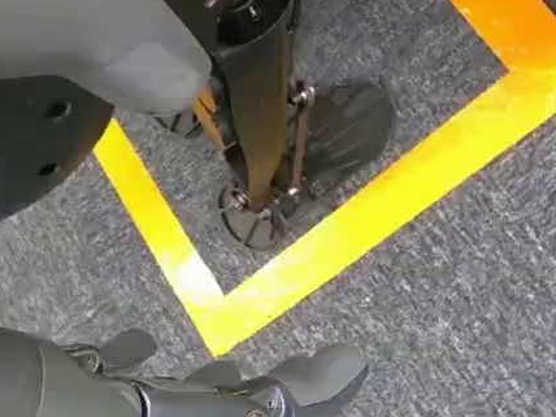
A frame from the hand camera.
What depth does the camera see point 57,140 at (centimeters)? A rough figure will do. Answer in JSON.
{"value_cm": 19}
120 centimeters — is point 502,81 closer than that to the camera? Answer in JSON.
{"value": true}
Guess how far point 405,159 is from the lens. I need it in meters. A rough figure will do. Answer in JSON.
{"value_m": 0.63}
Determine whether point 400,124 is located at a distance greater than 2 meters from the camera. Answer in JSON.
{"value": false}
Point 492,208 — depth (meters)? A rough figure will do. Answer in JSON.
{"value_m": 0.59}
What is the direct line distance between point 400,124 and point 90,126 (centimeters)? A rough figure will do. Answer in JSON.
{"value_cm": 48}
